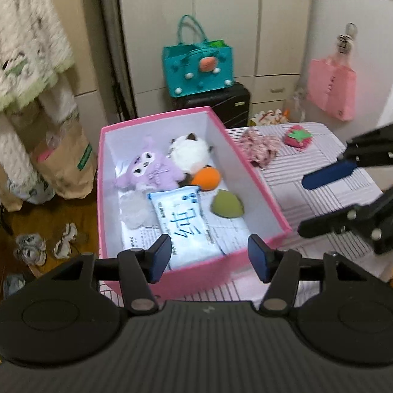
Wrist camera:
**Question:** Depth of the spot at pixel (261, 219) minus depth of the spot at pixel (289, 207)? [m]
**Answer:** Around -0.088 meters.

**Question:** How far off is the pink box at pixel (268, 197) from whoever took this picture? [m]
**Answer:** Around 0.257 meters.

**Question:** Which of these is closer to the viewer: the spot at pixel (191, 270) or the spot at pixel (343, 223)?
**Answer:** The spot at pixel (343, 223).

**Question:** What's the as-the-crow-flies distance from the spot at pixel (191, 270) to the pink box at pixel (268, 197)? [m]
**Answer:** Around 0.124 meters.

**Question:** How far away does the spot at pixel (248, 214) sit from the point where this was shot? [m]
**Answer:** Around 0.332 meters.

